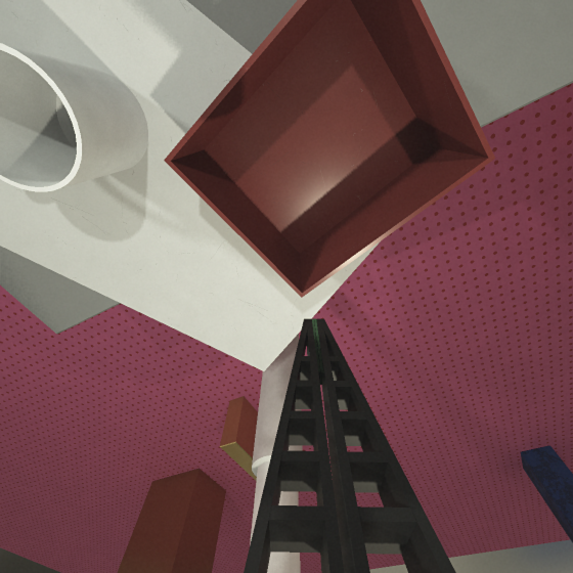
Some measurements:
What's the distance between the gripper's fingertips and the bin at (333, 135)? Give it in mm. 199mm
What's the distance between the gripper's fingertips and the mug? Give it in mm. 280mm
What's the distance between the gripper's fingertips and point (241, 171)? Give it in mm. 198mm
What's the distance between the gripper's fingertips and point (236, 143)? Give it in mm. 204mm
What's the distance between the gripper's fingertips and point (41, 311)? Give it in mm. 394mm
